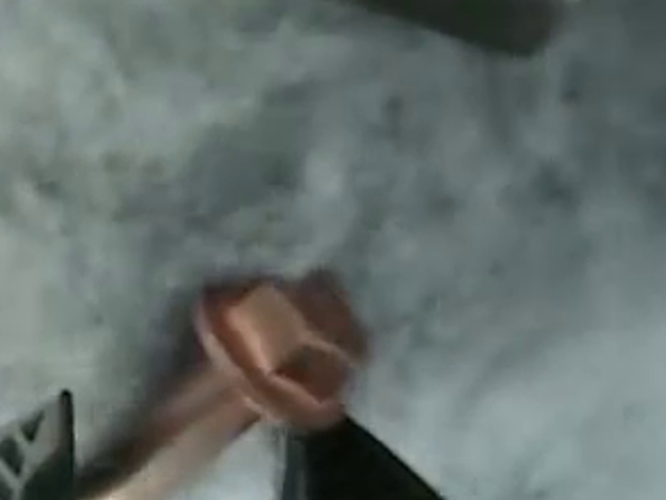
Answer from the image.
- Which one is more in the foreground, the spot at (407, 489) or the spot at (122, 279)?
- the spot at (407, 489)
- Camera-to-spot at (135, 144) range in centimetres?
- 13 cm
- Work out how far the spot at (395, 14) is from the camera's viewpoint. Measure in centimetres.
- 12 cm
